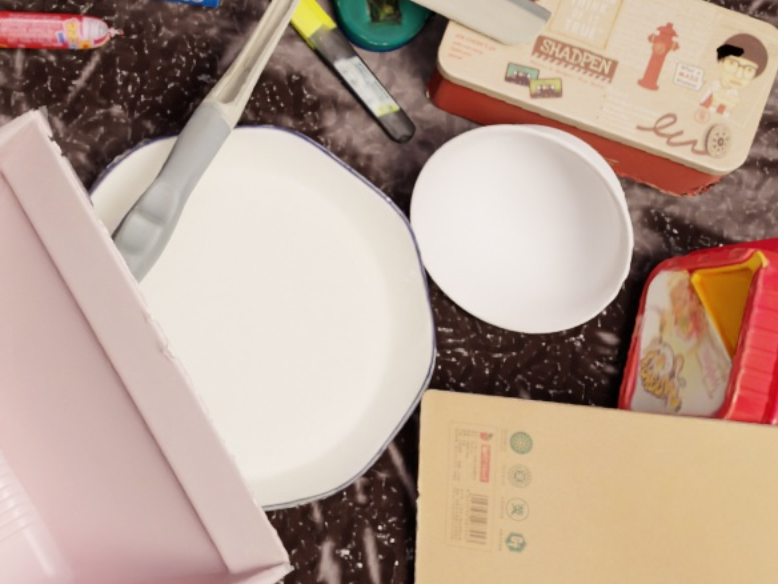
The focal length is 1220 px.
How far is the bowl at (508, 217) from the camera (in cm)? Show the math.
Opposite edges: (410, 223), (632, 224)
Actual size ≈ 11.8 cm
Apparent size = √((632 − 410)² + (224 − 223)²) = 222 px
Distance from the camera = focal length × actual size ÷ apparent size = 1220 × 11.8 ÷ 222 = 64.8 cm
